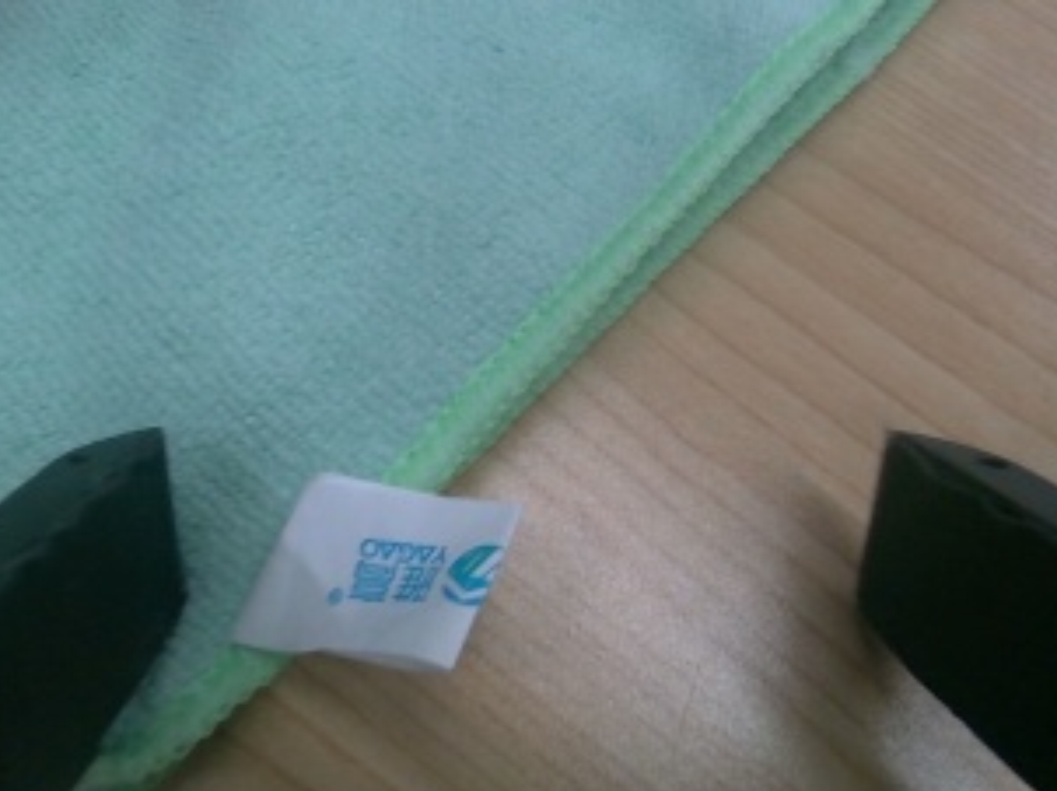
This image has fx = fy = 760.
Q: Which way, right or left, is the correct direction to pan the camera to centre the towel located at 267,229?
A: left
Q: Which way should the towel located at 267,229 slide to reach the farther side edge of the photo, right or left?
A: right
